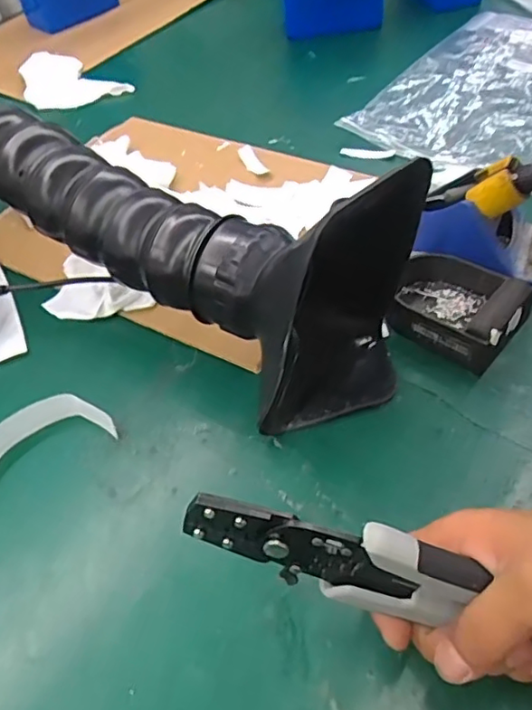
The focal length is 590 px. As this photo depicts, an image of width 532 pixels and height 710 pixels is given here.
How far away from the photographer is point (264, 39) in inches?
33.82

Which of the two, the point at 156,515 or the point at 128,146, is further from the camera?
the point at 128,146

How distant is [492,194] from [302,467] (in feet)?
0.806

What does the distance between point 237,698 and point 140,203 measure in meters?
0.317

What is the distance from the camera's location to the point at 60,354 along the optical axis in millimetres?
481

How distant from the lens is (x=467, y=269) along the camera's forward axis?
1.515 feet

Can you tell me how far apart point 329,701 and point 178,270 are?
0.272m

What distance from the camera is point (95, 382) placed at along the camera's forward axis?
45.7cm

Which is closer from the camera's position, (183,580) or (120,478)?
(183,580)

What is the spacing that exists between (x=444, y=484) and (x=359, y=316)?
141 mm

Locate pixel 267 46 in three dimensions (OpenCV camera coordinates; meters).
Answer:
(0.003, -0.449, 0.857)

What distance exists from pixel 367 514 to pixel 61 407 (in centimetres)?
22.2

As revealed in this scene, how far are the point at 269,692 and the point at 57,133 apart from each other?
408 mm

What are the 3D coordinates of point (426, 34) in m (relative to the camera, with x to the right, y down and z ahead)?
(0.240, -0.478, 0.866)

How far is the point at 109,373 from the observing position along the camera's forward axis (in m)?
0.464

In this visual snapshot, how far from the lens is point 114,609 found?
34.6 centimetres

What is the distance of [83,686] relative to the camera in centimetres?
31.9

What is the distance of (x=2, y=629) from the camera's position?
0.347m

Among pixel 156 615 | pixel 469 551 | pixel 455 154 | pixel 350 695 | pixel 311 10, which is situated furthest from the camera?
pixel 311 10

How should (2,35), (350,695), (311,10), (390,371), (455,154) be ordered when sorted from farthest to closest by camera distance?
(2,35), (311,10), (455,154), (390,371), (350,695)

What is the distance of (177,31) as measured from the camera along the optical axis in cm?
91.0

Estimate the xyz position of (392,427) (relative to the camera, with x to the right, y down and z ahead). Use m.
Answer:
(0.087, 0.049, 0.400)

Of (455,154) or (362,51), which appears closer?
(455,154)
